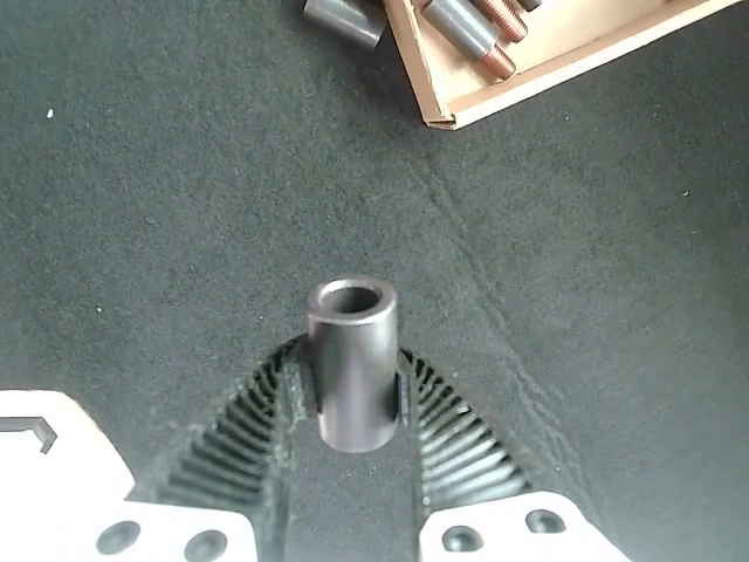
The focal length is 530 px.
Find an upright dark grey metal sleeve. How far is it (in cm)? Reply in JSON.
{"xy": [352, 340], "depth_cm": 11.2}
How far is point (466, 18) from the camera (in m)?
0.268
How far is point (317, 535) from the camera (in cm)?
32.1
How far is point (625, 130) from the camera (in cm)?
32.7
